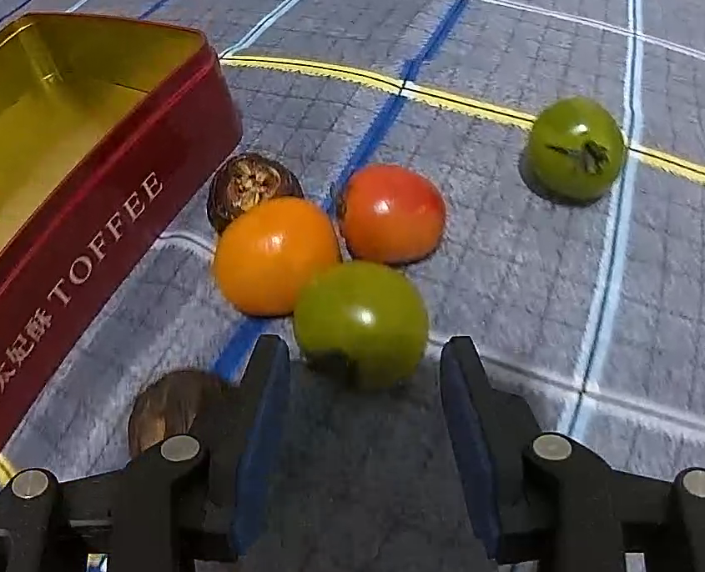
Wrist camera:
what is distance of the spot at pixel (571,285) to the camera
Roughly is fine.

Approximately 16 centimeters.

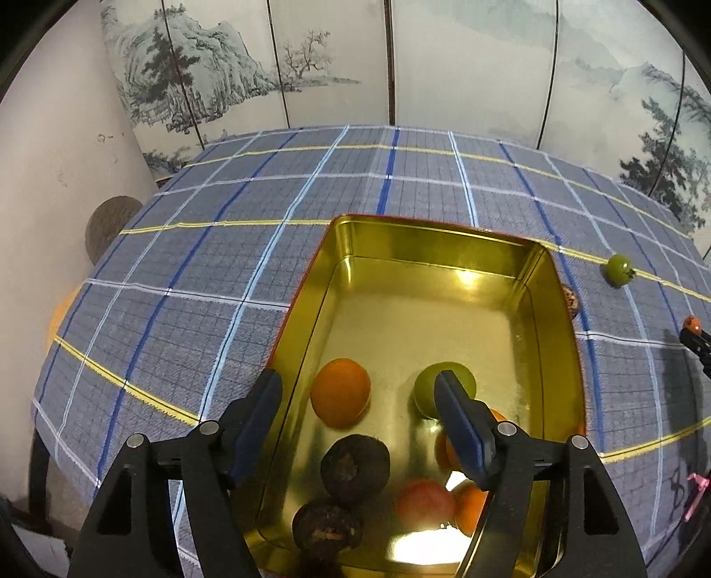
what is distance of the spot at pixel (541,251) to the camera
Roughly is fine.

Approximately 18 centimeters.

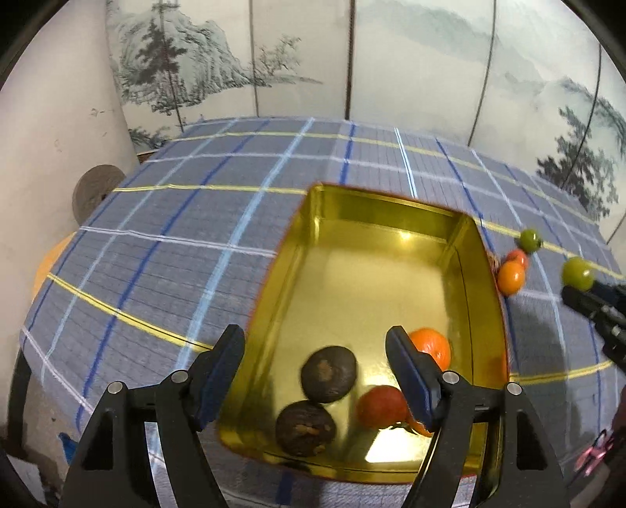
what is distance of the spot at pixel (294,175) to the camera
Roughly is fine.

Approximately 34 centimeters.

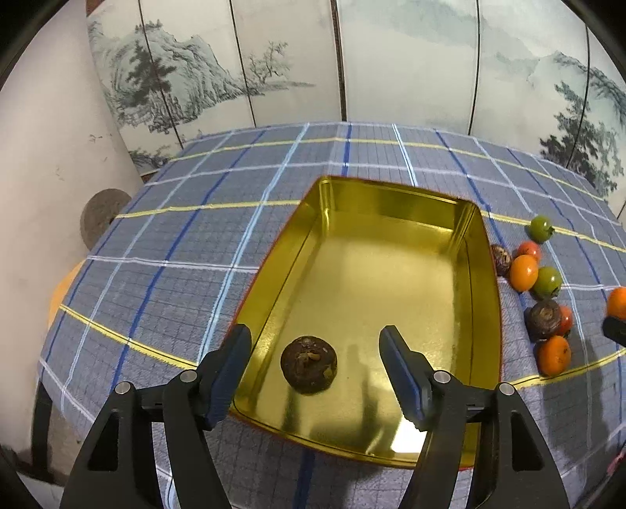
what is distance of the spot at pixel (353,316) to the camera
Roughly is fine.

Approximately 20 centimeters.

